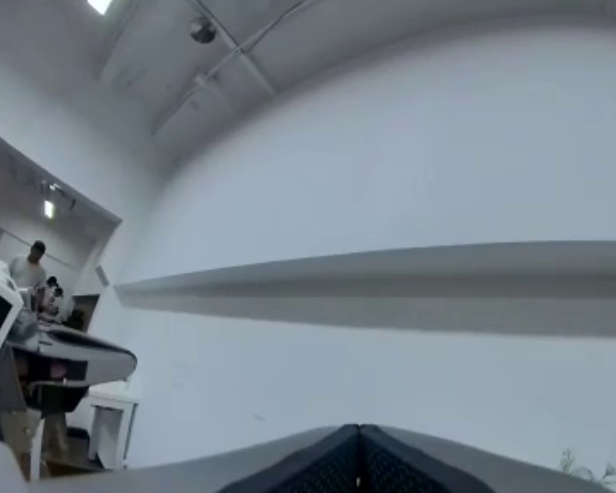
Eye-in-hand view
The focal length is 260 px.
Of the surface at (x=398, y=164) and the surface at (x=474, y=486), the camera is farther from the surface at (x=398, y=164).
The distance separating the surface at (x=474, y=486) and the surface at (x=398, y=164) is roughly 81 centimetres.
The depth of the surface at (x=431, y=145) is 72 centimetres.
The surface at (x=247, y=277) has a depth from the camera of 105 centimetres.
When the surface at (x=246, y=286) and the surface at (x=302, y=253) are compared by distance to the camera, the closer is the surface at (x=302, y=253).
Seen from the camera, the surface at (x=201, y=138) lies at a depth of 270 centimetres.
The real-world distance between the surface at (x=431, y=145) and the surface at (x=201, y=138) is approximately 260 centimetres.
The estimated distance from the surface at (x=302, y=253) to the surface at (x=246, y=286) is 48 centimetres.
